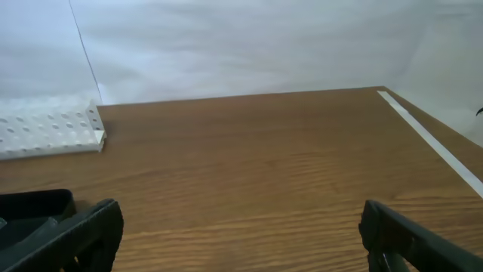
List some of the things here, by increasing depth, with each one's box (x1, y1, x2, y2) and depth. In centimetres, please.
- black plastic bin: [0, 189, 76, 250]; 32.4 cm
- white perforated metal rack: [0, 97, 106, 159]; 40.8 cm

